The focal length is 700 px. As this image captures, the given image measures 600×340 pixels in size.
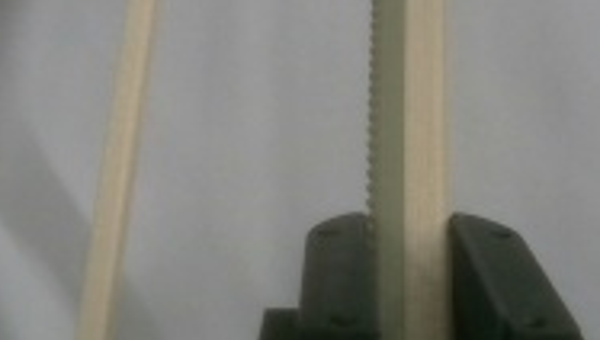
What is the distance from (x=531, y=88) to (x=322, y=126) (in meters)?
0.052

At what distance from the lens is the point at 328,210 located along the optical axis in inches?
6.46

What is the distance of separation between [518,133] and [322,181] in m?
0.049

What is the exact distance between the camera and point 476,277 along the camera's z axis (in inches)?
3.24

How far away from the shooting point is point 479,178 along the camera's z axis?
164 millimetres

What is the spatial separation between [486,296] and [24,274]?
0.395 ft

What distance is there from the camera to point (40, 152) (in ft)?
0.561

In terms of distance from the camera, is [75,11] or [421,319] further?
[75,11]

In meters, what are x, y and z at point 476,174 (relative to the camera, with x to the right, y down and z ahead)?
(0.042, 0.001, 0.164)

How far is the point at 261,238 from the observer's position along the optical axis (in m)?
0.163

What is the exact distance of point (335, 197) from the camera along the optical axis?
0.165m

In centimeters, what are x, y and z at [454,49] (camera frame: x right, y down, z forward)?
(3.8, -2.9, 17.3)

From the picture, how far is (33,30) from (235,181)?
0.213 feet

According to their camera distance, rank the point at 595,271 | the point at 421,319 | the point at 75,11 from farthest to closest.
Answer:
the point at 75,11, the point at 595,271, the point at 421,319

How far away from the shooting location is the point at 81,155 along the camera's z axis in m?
0.170

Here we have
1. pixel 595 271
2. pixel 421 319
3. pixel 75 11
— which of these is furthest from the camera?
pixel 75 11

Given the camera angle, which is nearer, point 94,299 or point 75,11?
point 94,299

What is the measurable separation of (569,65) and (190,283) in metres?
0.106

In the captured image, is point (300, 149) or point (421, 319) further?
point (300, 149)

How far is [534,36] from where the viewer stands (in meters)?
0.173

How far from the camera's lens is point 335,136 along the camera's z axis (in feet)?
0.553

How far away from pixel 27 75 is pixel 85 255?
48 mm

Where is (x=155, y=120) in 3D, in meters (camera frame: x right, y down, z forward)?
(-0.034, -0.012, 0.172)
